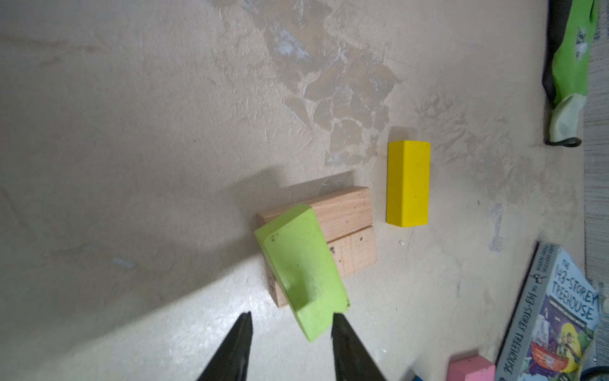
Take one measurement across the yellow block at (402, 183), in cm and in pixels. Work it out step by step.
Physical span ≈ 3.3 cm
Edges: (387, 183), (429, 184)
Span in the image = √((429 - 387)² + (184 - 183)²) = 42 px
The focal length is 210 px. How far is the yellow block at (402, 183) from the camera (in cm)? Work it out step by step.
Distance from the camera = focal length · physical span / span in the image = 210 · 3.3 / 42 = 16.5 cm
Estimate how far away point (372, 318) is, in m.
0.170
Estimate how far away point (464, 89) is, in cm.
20.9
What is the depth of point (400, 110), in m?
0.172
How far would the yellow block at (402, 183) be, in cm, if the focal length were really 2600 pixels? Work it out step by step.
Distance from the camera = focal length · physical span / span in the image = 2600 · 3.3 / 42 = 204.3 cm
